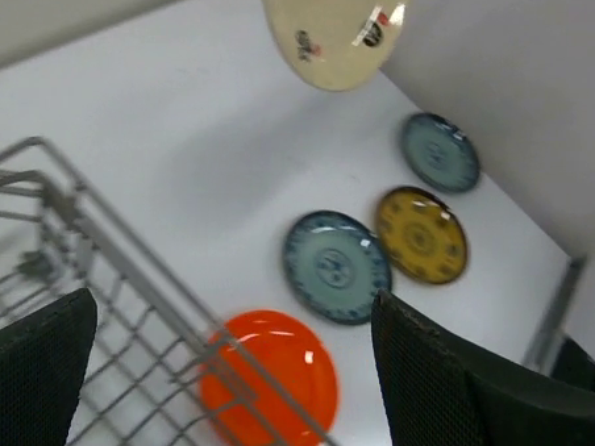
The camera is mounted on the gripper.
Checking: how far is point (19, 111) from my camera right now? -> 54.7 centimetres
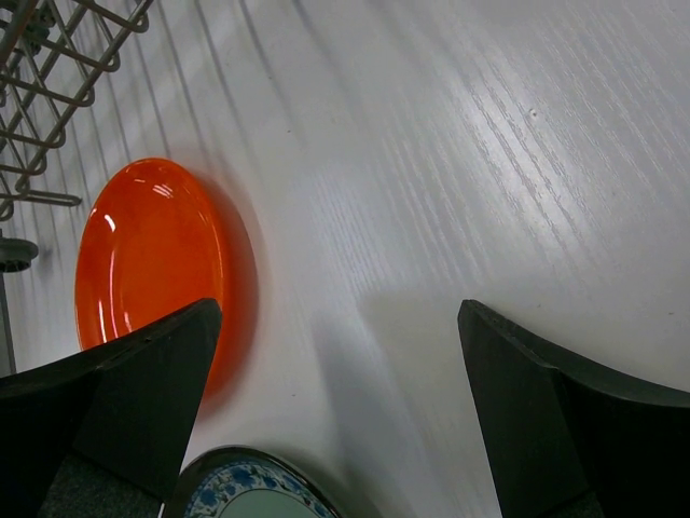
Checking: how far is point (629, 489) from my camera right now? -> 6.2 centimetres
